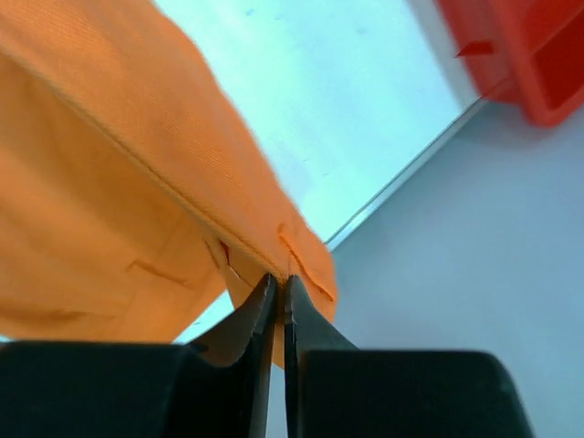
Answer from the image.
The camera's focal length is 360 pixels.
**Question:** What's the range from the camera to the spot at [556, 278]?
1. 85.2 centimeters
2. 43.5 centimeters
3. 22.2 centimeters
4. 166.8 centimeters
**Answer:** 3

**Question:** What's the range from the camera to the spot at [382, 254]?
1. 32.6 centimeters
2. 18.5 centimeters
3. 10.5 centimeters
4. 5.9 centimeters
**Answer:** 1

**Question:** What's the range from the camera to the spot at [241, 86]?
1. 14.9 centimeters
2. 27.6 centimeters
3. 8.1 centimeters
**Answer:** 2

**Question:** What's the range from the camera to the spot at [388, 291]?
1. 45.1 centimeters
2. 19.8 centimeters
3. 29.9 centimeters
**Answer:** 3

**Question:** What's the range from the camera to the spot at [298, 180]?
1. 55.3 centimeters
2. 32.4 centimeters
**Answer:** 2

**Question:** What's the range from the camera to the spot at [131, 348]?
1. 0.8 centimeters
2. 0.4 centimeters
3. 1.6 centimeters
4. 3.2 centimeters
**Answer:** 4

